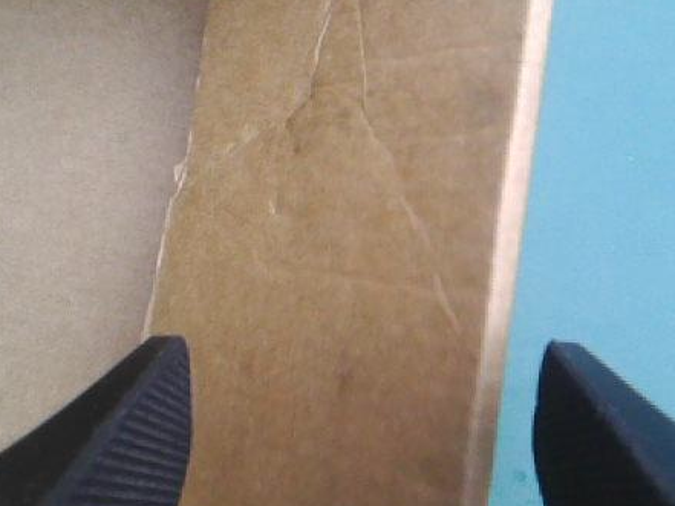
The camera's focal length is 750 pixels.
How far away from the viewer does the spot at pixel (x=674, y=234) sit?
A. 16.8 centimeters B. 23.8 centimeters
B
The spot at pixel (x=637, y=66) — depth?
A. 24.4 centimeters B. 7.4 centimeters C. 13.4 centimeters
A
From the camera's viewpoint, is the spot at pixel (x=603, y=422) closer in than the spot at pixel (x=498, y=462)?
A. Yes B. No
A
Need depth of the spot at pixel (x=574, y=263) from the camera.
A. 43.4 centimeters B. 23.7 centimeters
B
